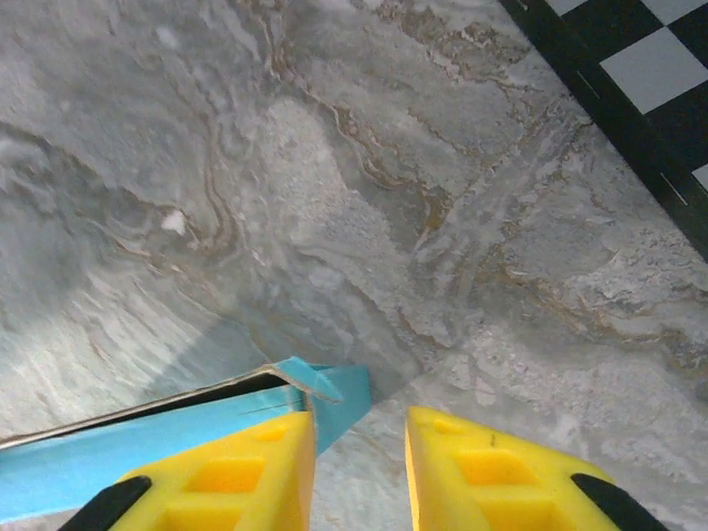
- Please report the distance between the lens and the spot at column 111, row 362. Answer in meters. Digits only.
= 0.32
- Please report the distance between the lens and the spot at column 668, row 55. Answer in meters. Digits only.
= 0.24
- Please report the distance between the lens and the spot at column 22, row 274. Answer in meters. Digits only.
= 0.36
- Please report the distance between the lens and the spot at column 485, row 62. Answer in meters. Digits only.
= 0.31
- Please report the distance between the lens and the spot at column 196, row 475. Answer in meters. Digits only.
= 0.07
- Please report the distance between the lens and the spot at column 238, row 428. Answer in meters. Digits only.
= 0.15
